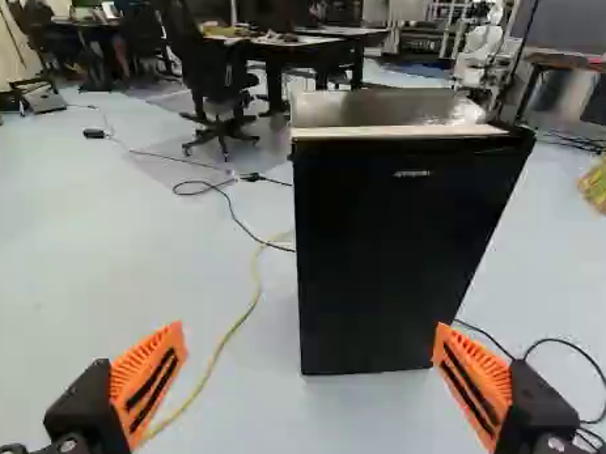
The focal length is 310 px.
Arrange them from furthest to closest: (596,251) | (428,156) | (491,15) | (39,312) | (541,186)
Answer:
(491,15) → (541,186) → (596,251) → (39,312) → (428,156)

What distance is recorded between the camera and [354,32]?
2324mm

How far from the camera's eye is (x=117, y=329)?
117.9 centimetres

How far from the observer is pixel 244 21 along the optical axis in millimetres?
2627

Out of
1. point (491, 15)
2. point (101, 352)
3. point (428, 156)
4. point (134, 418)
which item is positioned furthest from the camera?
point (491, 15)

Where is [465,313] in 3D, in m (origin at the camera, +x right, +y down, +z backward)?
(0.666, 0.354, -1.228)

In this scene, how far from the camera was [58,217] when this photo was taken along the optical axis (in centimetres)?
190.5

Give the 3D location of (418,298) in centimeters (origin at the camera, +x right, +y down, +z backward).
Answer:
(31.0, 19.4, -81.3)

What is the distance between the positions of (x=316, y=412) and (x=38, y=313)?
121.4 cm

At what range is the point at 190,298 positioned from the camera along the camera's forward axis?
1300 mm

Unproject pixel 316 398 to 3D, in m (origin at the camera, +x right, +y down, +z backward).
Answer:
(0.041, 0.534, -0.916)

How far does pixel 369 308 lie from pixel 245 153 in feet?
6.949

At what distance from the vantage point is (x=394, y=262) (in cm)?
73.6

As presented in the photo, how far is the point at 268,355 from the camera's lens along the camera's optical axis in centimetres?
105.5

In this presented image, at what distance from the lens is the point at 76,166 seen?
8.355 feet

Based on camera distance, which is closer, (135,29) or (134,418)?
(134,418)

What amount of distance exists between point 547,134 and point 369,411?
343.3cm

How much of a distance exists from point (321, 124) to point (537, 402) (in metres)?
0.622

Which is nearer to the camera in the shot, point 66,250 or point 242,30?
point 66,250

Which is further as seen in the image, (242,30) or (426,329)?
(242,30)

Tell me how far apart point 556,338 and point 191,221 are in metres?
1.804

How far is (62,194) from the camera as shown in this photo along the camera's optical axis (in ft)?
7.092

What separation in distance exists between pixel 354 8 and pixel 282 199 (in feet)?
6.087
